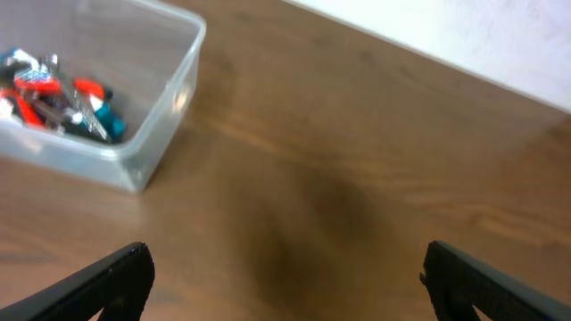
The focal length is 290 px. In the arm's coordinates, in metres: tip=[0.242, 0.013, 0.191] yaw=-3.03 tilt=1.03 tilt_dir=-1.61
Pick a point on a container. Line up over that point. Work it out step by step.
Container: pixel (126, 43)
Spot straight below the gripper: (230, 318)
Gap right in the image ≈ -0.175 m
Gap up in the image ≈ 0.318 m
Image right, in the arm's axes = (cos(yaw), sin(yaw)) = (cos(-3.03), sin(-3.03)) = (-0.994, -0.111)
Image up, in the arm's axes = (-sin(yaw), cos(yaw)) = (0.111, -0.994)
Move = gap right × image right + gap up × image up = -0.175 × (-0.994, -0.111) + 0.318 × (0.111, -0.994) = (0.209, -0.297) m
Goal = tip + move = (0.242, 0.013) + (0.209, -0.297) = (0.451, -0.284) m
Length of the move = √(0.209² + (-0.297)²) = 0.363 m
Lined up before moving (within 0.02 m)? 0.363 ≥ 0.02, so no
